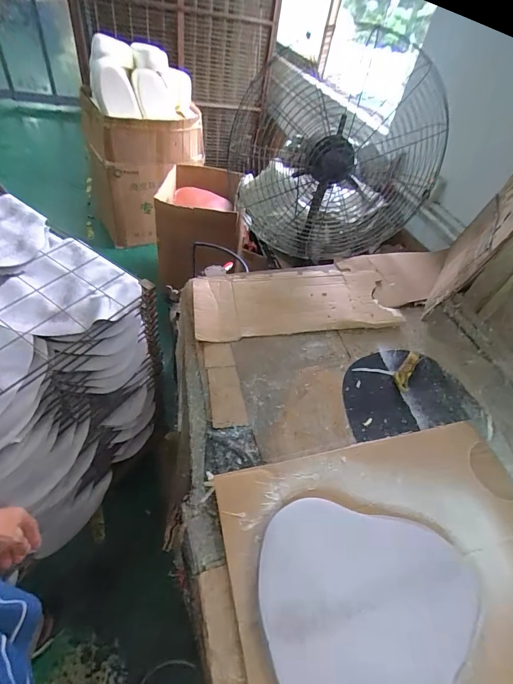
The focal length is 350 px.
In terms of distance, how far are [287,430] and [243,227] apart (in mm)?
1207

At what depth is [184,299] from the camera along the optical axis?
1.081 metres

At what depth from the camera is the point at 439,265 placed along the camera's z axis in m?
1.250

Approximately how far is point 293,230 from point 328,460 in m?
0.885

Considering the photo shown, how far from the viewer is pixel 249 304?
3.406 ft

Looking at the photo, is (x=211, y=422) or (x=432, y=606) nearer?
(x=432, y=606)

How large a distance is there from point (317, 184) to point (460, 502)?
100.5cm

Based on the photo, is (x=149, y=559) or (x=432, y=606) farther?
(x=149, y=559)

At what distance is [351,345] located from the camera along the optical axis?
96.4 cm

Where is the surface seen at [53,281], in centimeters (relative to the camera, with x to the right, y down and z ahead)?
(-51.0, -15.2, 87.9)

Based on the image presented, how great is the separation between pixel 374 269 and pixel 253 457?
2.484 ft

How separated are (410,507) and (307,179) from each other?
1015 millimetres

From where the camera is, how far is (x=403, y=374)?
91.0 centimetres

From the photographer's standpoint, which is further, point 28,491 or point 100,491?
point 100,491

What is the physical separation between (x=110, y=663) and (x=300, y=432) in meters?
0.939

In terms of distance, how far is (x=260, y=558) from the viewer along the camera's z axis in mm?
583

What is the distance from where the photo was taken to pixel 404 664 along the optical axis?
487mm

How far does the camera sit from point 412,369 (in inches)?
36.22

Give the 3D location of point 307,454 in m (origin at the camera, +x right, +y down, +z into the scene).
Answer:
(0.110, 0.243, 0.758)

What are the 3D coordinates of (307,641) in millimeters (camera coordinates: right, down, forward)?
(75, 439, 513)

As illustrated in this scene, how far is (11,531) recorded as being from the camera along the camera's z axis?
0.536 m

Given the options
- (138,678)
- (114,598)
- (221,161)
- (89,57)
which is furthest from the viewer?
(221,161)

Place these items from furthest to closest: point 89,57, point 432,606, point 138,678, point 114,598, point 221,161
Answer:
point 221,161
point 89,57
point 114,598
point 138,678
point 432,606
